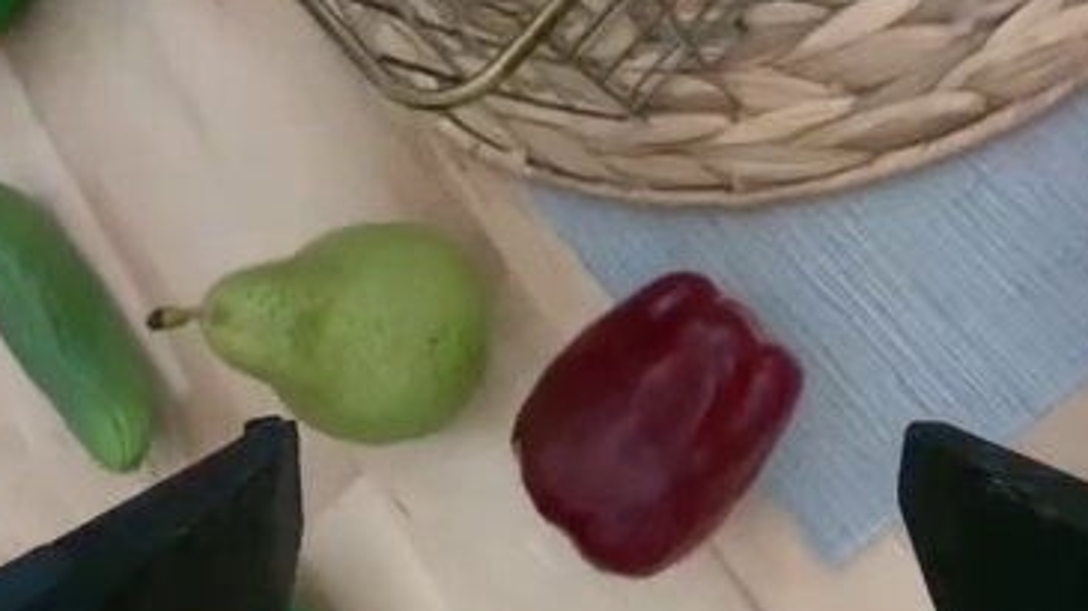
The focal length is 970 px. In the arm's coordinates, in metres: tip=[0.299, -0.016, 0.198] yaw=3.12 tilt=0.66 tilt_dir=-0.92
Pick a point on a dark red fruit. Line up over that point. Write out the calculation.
Dark red fruit: at (660, 421)
Where the gripper would land: (853, 444)
Gap right in the picture ≈ -0.041 m
Gap up in the picture ≈ 0.006 m
Picture right, in the arm's axes = (cos(yaw), sin(yaw)) = (cos(3.12), sin(3.12)) = (-1.000, 0.022)
Picture up, in the arm's axes = (-sin(yaw), cos(yaw)) = (-0.022, -1.000)
Move = gap right · picture right + gap up · picture up = -0.041 · (-1.000, 0.022) + 0.006 · (-0.022, -1.000) = (0.041, -0.007) m
Goal = tip + move = (0.299, -0.016) + (0.041, -0.007) = (0.340, -0.023) m
Distance to move = √(0.041² + (-0.007)²) = 0.042 m
Lined up to begin with (within 0.02 m)? 0.042 ≥ 0.02, so no
